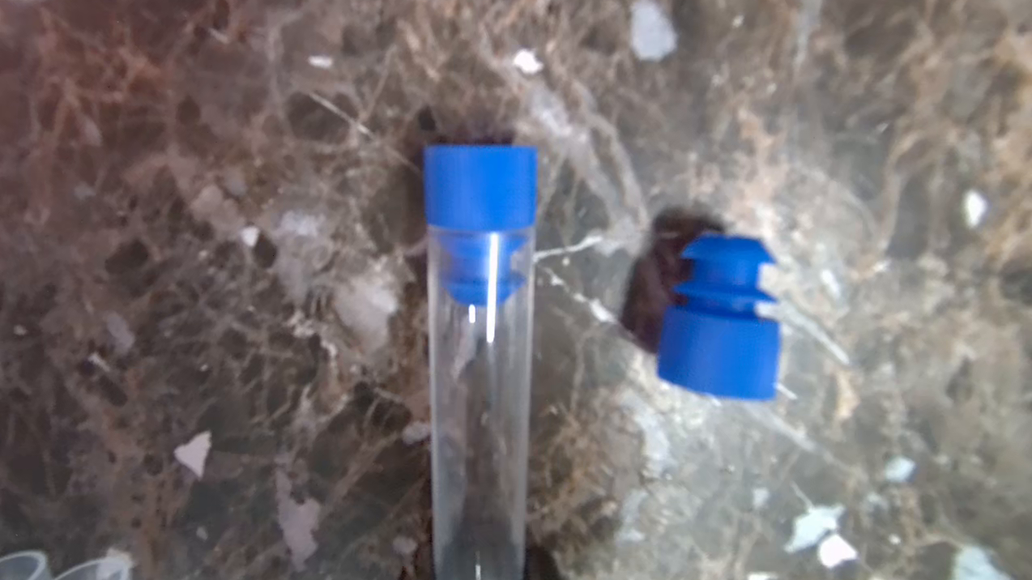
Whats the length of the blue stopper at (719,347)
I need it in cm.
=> 2.0 centimetres
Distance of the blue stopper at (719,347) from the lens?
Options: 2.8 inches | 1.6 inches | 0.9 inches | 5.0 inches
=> 2.8 inches
